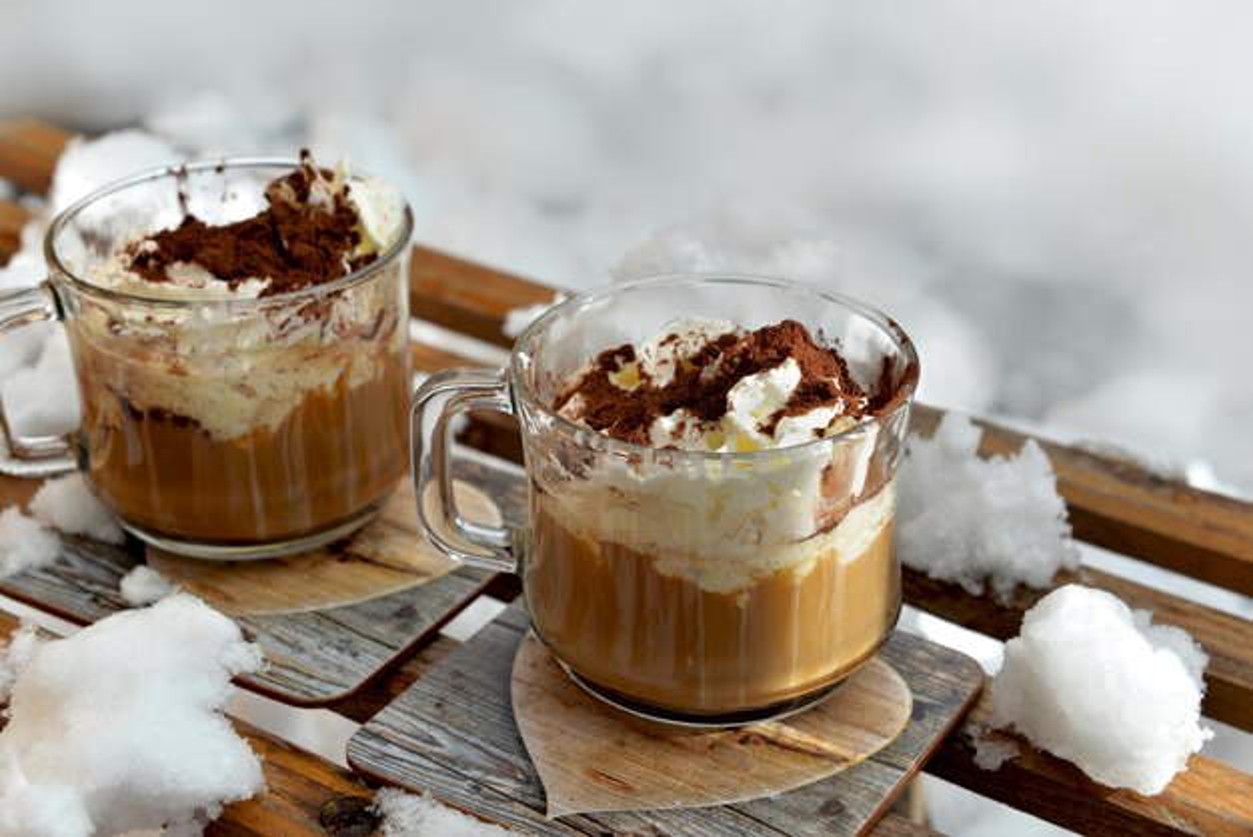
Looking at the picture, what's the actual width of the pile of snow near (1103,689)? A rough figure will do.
47 mm or so.
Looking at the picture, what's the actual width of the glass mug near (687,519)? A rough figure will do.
113 mm or so.
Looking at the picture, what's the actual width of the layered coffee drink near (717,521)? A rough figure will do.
85 mm or so.
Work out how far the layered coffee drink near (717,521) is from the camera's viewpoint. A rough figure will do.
542 mm.
